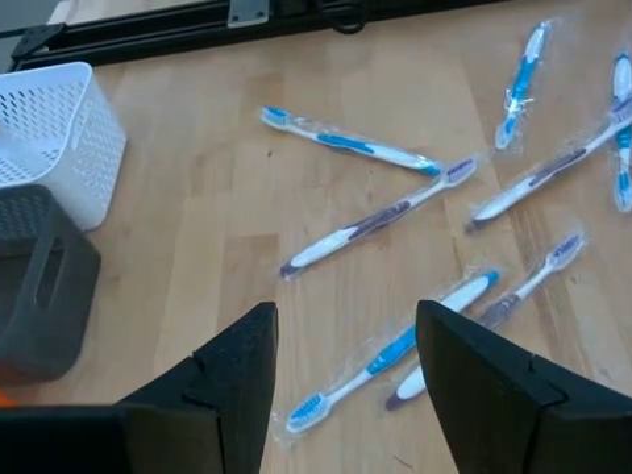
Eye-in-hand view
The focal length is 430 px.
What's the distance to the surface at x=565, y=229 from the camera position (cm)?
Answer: 32.7 centimeters
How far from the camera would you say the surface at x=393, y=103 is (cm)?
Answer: 42.6 centimeters
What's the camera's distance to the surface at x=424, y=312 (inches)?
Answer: 4.0 inches
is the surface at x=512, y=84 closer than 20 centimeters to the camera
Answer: no
